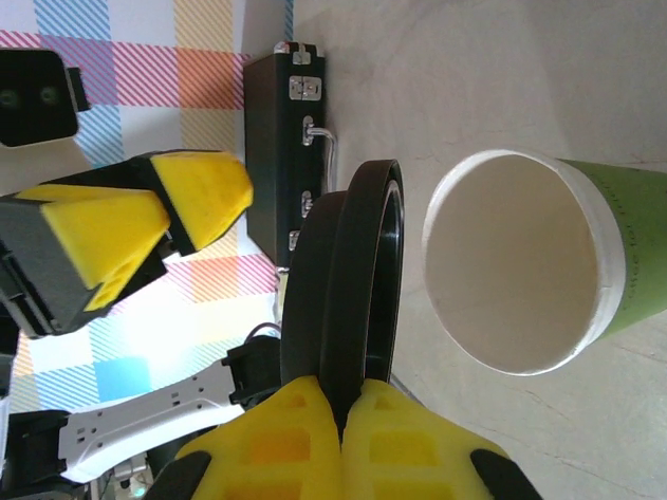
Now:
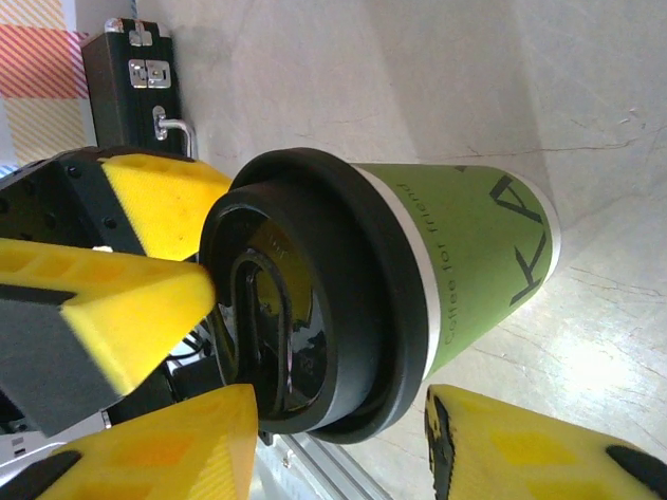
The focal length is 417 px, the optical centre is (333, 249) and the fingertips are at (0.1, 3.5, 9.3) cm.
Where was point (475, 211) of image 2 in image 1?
[655, 204]
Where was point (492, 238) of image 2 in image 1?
out of view
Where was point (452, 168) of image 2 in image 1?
[628, 169]
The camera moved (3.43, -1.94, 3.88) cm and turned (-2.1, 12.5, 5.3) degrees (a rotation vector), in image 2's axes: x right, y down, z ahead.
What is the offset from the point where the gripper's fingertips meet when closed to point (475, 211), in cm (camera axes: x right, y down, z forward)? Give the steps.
In image 1: (655, 204)
Lens distortion: too large to triangulate
Estimated depth ≈ 13.0 cm
Right of the camera = (x − centre x) × depth ÷ focal length = (475 − 333) × 13.0 ÷ 417 = 4.4 cm
Down from the camera = (y − centre y) × depth ÷ focal length = (211 − 249) × 13.0 ÷ 417 = -1.2 cm
Offset = (right, down, depth) − fingertips = (4.4, -1.2, 13.0) − (0.1, 3.5, 9.3) = (4.3, -4.7, 3.7) cm
Between the fingers? no
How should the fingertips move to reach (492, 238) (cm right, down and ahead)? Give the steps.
In image 1: out of view, so can't triangulate
Estimated depth ≈ 13.0 cm
Right of the camera = (x − centre x) × depth ÷ focal length = (492 − 333) × 13.0 ÷ 417 = 5.0 cm
Down from the camera = (y − centre y) × depth ÷ focal length = (238 − 249) × 13.0 ÷ 417 = -0.3 cm
Offset = (right, down, depth) − fingertips = (5.0, -0.3, 13.0) − (0.1, 3.5, 9.3) = (4.9, -3.8, 3.7) cm
Between the fingers? no
